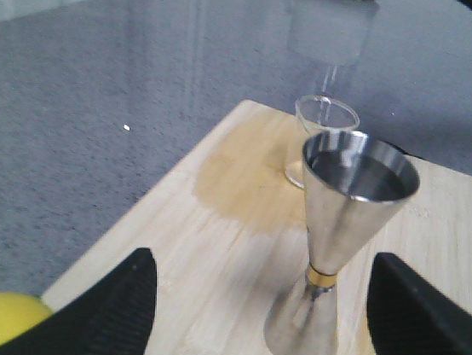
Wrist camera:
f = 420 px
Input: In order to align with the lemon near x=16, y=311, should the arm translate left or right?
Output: left
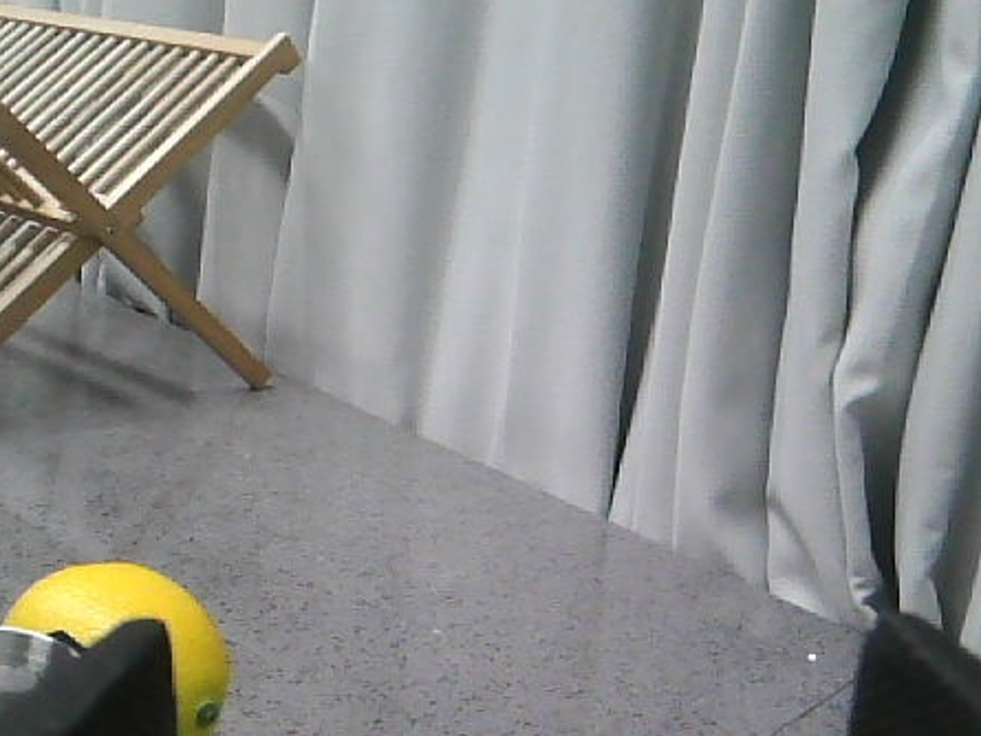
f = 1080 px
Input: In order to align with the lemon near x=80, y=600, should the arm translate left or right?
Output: left
